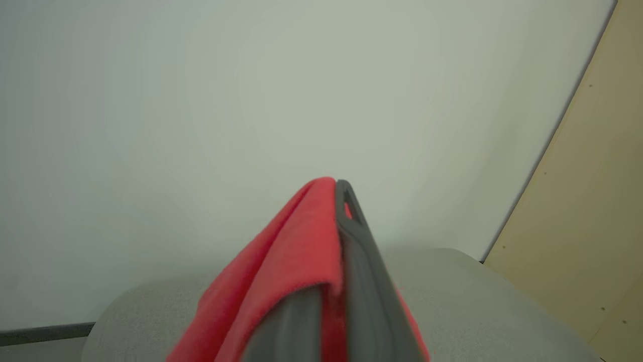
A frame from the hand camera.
<question>camera to pixel (427, 137) distance pls</question>
<answer>0.773 m.</answer>
<question>camera to pixel (452, 239) distance pls</question>
<answer>1.061 m.</answer>
<question>camera to pixel (110, 66) distance pls</question>
<answer>0.451 m.</answer>
<question>camera to pixel (63, 164) distance pls</question>
<answer>0.484 m.</answer>
<question>camera to pixel (144, 179) distance pls</question>
<answer>0.555 m.</answer>
<question>camera to pixel (487, 209) distance pls</question>
<answer>0.993 m.</answer>
<question>Looking at this photo, what's the depth of pixel (524, 72)?</question>
<answer>0.725 m.</answer>
